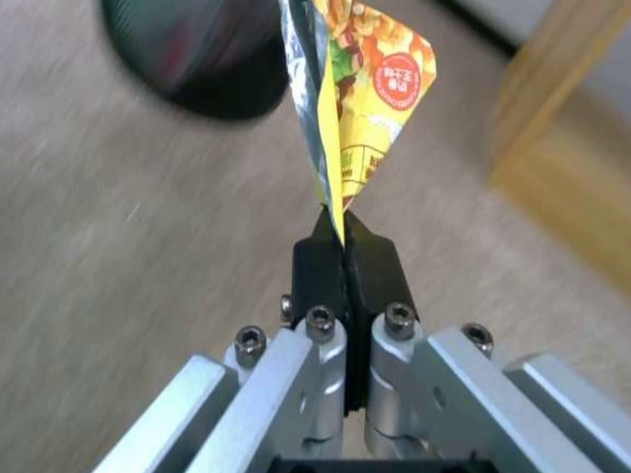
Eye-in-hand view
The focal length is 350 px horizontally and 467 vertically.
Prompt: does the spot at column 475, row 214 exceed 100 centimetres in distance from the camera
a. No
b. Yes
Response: a

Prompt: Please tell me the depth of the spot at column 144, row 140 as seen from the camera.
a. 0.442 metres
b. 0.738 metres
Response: a

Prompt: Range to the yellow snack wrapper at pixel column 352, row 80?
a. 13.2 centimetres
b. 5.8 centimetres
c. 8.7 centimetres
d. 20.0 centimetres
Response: a

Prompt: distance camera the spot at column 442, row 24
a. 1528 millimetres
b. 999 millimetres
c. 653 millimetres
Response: b

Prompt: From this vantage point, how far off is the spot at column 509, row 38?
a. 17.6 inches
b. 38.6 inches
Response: b

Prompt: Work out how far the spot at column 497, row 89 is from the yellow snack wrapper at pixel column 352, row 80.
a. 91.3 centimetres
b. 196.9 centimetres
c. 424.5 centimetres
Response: a

